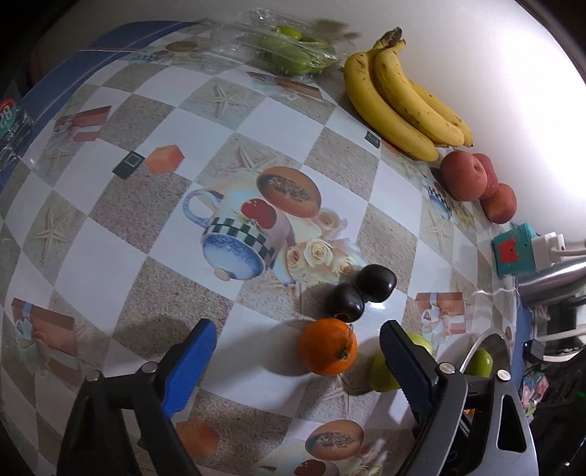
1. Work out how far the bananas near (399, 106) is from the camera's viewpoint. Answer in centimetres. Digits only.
19.5
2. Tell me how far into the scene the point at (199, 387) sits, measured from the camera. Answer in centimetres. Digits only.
11.3
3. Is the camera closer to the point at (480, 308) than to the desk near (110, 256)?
No
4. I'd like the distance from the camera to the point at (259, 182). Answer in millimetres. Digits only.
160
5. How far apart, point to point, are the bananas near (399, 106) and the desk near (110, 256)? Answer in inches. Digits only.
12.1
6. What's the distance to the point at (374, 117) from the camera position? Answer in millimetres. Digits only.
209
